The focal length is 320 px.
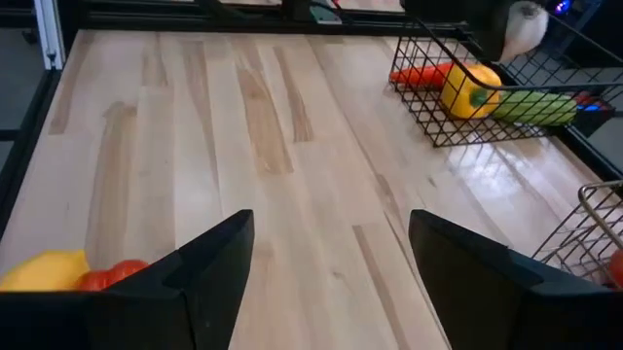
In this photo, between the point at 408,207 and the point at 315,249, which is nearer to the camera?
the point at 315,249

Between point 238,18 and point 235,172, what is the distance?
12.81 inches

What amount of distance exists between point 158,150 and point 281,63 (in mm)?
252

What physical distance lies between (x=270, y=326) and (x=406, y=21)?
651 millimetres

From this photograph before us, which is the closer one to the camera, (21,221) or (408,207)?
(21,221)

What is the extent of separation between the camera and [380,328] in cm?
28.0

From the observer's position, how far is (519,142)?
1.611 ft

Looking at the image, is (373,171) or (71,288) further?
(373,171)

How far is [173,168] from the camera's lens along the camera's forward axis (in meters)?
0.354

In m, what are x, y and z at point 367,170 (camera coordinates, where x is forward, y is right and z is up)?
(0.400, 0.070, 0.004)

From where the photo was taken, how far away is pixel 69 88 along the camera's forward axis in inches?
16.01

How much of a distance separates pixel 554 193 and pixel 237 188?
0.417 meters

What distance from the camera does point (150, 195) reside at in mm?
327

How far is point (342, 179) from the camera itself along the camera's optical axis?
383 millimetres

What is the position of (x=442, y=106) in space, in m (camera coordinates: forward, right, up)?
(0.511, 0.211, 0.108)

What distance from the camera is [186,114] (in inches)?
16.21

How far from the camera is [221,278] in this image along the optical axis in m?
0.075

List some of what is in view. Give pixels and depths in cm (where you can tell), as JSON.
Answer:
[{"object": "green cucumber", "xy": [534, 107], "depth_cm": 47.9}, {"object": "orange carrot", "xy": [419, 72], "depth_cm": 51.9}, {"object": "yellow pepper", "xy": [470, 89]}]
